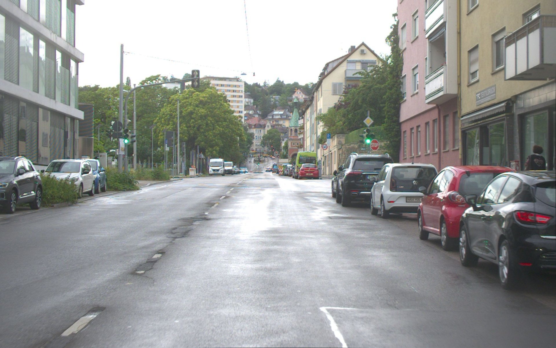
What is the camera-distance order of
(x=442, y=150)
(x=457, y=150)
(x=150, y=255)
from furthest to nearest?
(x=442, y=150) > (x=457, y=150) > (x=150, y=255)

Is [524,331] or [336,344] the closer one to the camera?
[336,344]

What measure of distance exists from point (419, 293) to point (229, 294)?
88.9 inches

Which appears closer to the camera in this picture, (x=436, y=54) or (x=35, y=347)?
(x=35, y=347)

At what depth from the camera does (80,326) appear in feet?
29.6

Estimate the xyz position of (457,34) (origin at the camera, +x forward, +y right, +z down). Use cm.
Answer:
(3874, 709, -528)

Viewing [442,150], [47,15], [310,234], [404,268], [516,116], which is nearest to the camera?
[404,268]

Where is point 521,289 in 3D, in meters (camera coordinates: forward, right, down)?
(11.86, 2.93, 1.41)

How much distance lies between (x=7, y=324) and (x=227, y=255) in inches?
280

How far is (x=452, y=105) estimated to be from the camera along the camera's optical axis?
42864mm

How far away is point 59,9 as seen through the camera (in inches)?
2137

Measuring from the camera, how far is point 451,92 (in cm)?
3891

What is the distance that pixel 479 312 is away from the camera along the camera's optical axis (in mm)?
10367

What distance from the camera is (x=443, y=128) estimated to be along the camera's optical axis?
45.7 m

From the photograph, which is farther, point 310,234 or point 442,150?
point 442,150

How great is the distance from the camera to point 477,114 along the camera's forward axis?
37.2 metres

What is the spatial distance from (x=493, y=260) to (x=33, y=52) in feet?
129

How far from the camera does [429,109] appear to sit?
48.9 m

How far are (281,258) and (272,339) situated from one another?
699 centimetres

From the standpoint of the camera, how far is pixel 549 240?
11377 millimetres

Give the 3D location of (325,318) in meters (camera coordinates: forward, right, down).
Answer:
(9.73, 0.48, 1.44)

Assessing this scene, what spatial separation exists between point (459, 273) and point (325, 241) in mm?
4852

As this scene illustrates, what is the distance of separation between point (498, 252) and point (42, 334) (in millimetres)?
6554
